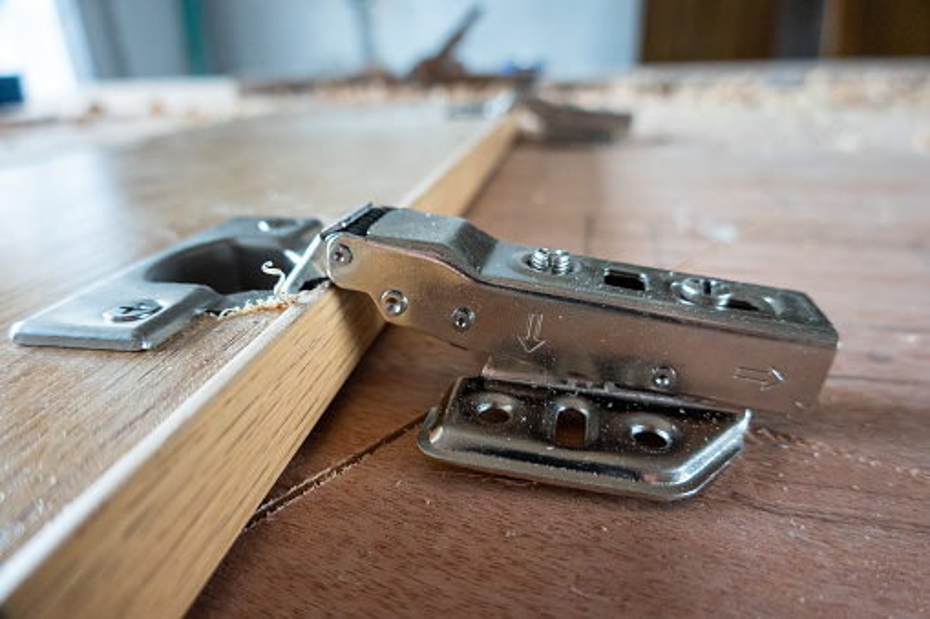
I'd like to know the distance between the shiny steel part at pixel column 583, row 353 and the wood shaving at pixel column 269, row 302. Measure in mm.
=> 40
